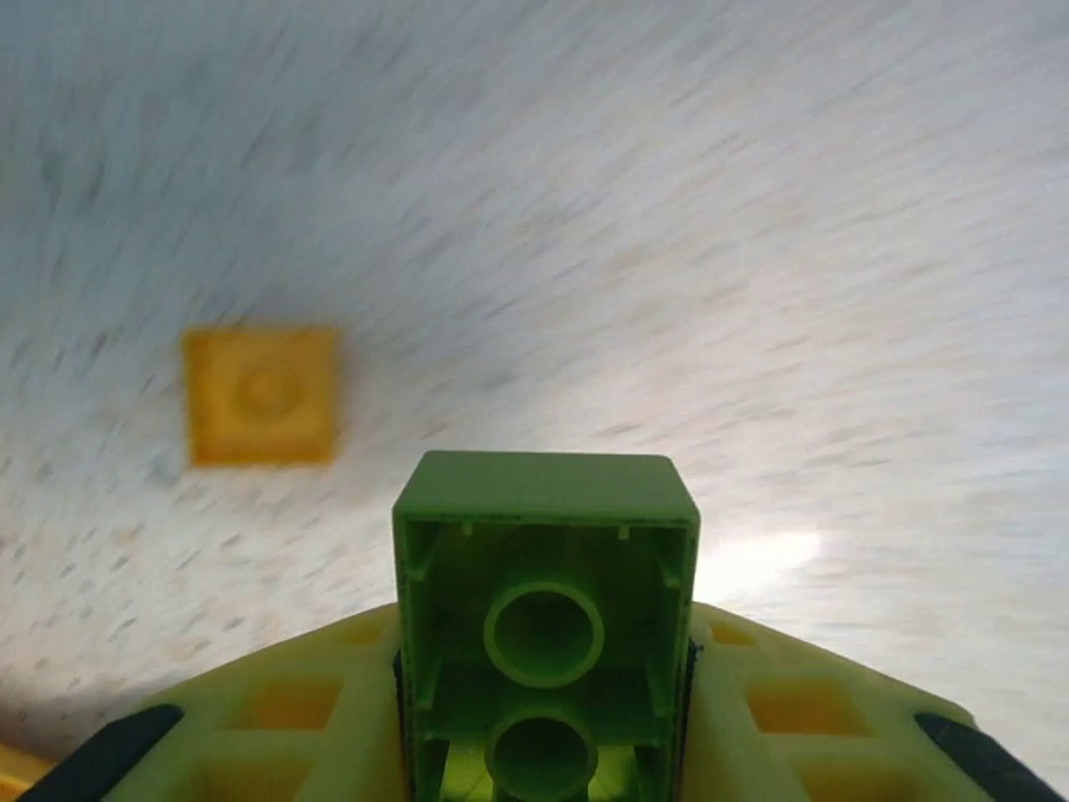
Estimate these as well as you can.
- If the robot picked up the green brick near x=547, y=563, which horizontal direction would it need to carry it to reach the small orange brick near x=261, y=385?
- left
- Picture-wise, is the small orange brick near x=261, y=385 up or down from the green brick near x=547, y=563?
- up
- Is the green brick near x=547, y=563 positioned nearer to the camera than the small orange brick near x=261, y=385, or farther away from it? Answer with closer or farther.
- closer
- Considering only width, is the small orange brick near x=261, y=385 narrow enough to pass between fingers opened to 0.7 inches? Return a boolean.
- false
